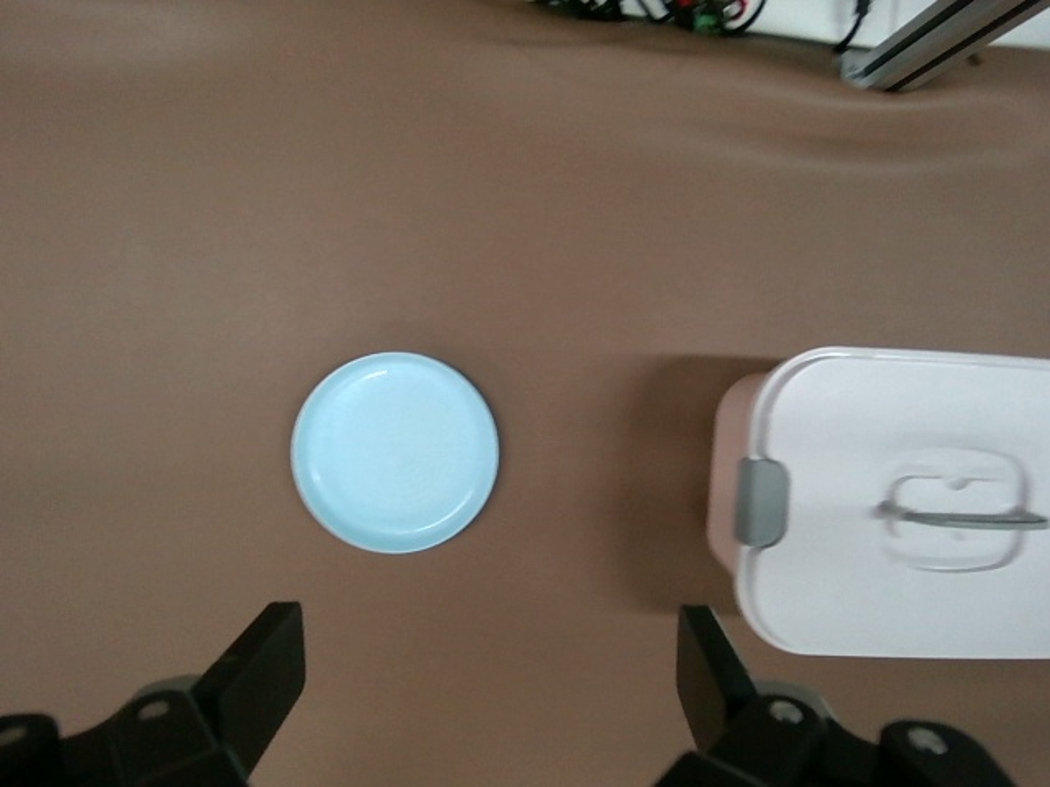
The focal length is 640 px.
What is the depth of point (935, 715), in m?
0.669
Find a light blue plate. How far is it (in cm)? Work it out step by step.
Pixel: (396, 443)
Opposite edges: (292, 452), (497, 452)
Size in pixels = 497 - 292 = 205 px
True size ≈ 18.7 cm
Depth = focal length * true size / size in pixels = 640 * 18.7 / 205 = 58.4 cm
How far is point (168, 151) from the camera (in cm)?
56.4
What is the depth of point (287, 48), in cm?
56.7
